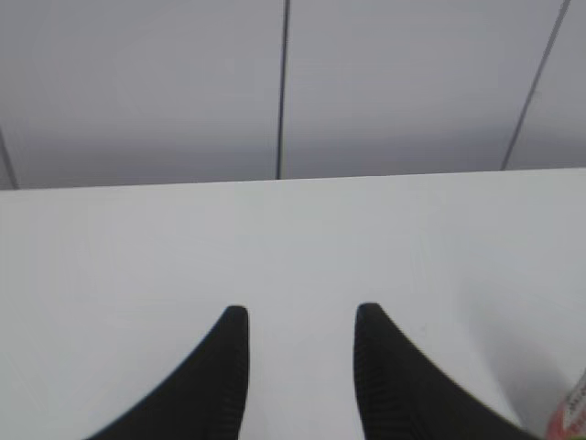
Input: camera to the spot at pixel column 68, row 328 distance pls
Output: 15.7 inches, roughly.
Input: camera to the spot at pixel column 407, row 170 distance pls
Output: 28.2 inches, roughly.
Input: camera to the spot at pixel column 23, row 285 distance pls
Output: 17.4 inches, roughly.
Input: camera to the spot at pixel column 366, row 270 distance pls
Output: 18.3 inches, roughly.
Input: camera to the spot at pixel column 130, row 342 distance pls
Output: 15.2 inches, roughly.
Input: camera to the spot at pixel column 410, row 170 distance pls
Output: 28.2 inches, roughly.
